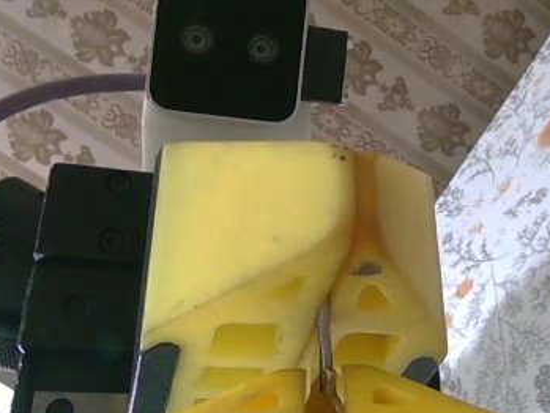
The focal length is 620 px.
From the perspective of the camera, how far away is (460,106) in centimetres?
75.2

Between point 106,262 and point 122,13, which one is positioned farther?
point 122,13

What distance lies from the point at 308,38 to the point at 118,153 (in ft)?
2.031

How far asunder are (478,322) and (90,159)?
498 millimetres

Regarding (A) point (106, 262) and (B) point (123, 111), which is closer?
(A) point (106, 262)

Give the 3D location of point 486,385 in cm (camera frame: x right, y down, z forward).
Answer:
(14.7, 12.4, 42.6)

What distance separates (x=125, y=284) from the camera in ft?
0.490

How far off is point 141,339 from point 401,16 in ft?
2.314

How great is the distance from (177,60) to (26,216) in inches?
3.81

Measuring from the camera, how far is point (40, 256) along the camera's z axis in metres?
0.146

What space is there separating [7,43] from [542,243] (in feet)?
2.050

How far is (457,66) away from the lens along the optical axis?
0.743m

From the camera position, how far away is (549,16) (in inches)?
28.81

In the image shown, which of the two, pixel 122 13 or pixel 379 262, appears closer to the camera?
pixel 379 262

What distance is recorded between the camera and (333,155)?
83 millimetres

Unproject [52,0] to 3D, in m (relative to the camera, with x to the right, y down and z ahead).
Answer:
(-0.260, -0.241, 0.721)

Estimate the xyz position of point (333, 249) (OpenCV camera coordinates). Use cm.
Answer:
(0.8, 0.6, 8.0)

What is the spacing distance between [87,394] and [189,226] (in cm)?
7.3

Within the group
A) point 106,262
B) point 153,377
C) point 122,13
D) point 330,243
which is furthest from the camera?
point 122,13

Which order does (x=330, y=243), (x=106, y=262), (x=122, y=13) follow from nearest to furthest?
1. (x=330, y=243)
2. (x=106, y=262)
3. (x=122, y=13)

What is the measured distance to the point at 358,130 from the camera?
0.756m

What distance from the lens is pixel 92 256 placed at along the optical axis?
0.148m

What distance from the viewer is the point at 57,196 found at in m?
0.149
